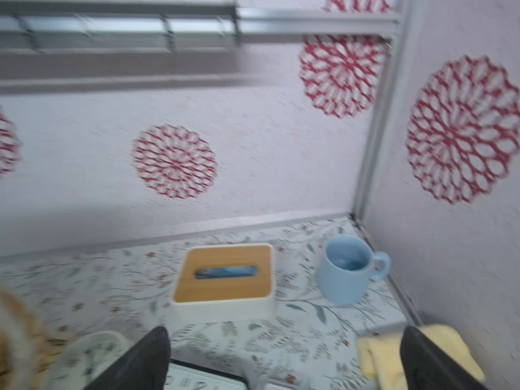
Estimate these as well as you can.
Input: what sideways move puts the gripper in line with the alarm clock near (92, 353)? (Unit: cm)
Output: left: 28.8 centimetres
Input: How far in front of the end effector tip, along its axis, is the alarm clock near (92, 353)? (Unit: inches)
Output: 6.2 inches
